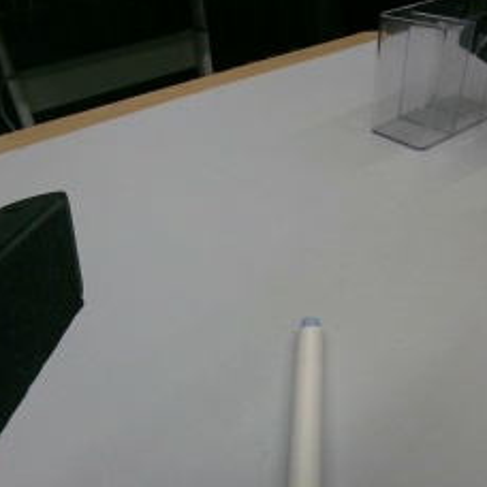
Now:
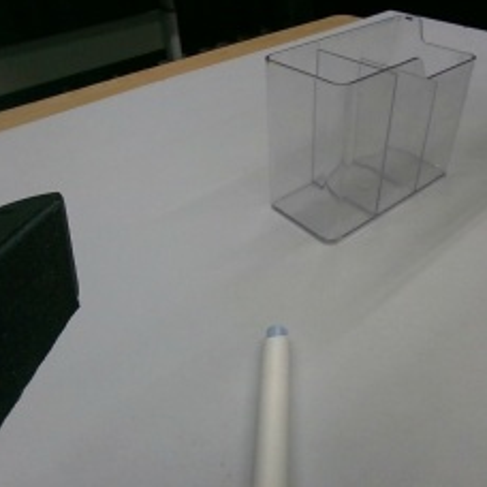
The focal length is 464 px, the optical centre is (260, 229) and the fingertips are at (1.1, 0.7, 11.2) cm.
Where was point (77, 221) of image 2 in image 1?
[115, 221]
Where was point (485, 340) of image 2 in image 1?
out of view
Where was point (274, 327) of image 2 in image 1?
[308, 319]
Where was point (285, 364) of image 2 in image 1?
[318, 356]
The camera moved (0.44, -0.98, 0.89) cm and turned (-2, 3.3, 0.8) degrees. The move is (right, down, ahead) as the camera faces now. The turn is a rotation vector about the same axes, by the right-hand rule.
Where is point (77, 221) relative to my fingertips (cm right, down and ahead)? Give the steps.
Same point in image 1: (115, 221)
Lens distortion: small
Corrected for the turn = (115, 221) rotated by (2, -3.3, -0.8) degrees = (85, 207)
Shift in y = 207 - 221 = -14 px
Pixels from centre = 207 - 229 = -22 px
Depth = (focal length * move down - pixels from centre * move ahead) / shift = (464 * (-0.98) - (-22) * 0.89) / (-14) = (-454.72 - (-19.58)) / (-14) = -435.14 / (-14) = 31.1 cm
Right of the camera = (x - centre x) * depth / focal length = (77 - 260) * 31.1 / 464 = -12.3 cm
Down from the camera = (y - centre y) * depth / focal length = (221 - 229) * 31.1 / 464 = -0.5 cm
Offset = (right, down, depth) - fingertips = (-12.3, -0.5, 31.1) - (1.1, 0.7, 11.2) = (-13.4, -1.2, 19.9) cm
Between the fingers? no
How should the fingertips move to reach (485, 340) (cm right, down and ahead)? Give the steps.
Same point in image 1: out of view, so can't triangulate
Depth: about 22.3 cm
Right of the camera = (x - centre x) * depth / focal length = (485 - 260) * 22.3 / 464 = 10.8 cm
Down from the camera = (y - centre y) * depth / focal length = (340 - 229) * 22.3 / 464 = 5.3 cm
Offset = (right, down, depth) - fingertips = (10.8, 5.3, 22.3) - (1.1, 0.7, 11.2) = (9.7, 4.6, 11.1) cm
Between the fingers? no
